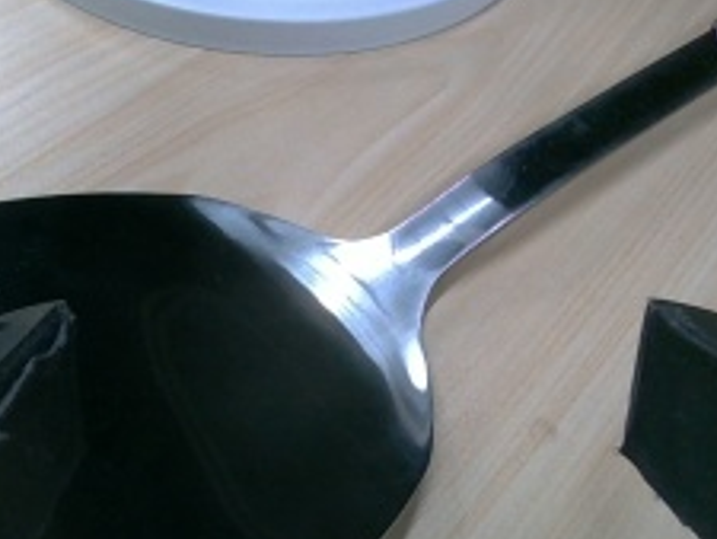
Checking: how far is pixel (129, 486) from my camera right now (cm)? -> 11.4 centimeters.
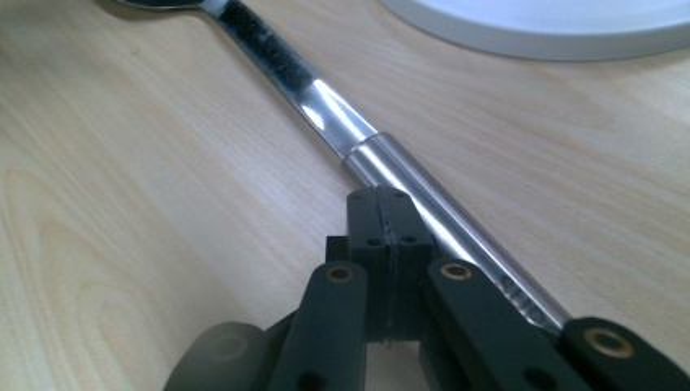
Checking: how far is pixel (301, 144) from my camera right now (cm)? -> 14.3 centimeters.
